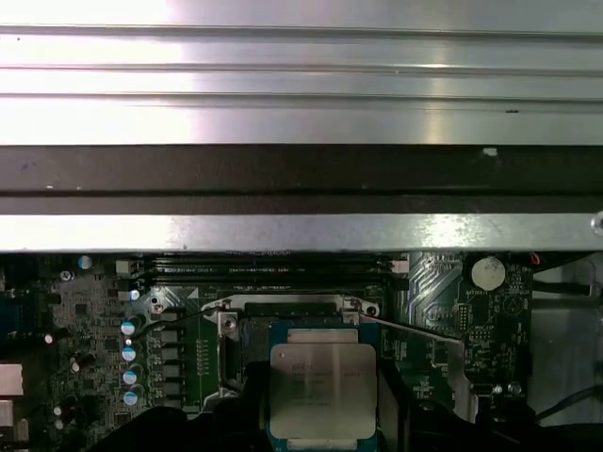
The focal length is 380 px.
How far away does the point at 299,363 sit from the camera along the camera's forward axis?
0.15 meters

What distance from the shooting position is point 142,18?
8.88 inches

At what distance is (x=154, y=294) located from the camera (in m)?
0.22

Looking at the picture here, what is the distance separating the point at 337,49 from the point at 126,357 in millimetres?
220

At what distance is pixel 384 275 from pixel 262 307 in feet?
0.24

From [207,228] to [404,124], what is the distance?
196 millimetres

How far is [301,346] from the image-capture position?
150 millimetres

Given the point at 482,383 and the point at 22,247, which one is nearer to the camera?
the point at 22,247

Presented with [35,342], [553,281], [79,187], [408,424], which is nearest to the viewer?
[79,187]

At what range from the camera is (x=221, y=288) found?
0.707 ft

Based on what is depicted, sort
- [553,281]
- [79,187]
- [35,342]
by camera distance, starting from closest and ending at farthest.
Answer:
[79,187]
[35,342]
[553,281]

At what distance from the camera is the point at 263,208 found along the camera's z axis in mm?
64

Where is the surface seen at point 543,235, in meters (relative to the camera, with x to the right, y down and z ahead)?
(0.043, 0.001, 0.065)

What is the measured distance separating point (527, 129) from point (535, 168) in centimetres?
20.3

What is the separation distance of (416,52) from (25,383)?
0.29 metres

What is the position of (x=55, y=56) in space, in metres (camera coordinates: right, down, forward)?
(-0.150, -0.106, 0.226)

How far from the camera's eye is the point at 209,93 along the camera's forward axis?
229mm

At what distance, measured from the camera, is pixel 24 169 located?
6.2 cm

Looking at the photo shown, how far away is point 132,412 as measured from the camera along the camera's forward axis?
0.724 feet

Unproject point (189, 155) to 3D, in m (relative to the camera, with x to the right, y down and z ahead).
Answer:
(-0.018, -0.012, 0.062)

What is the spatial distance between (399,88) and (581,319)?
0.19m

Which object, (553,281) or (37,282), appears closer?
(37,282)
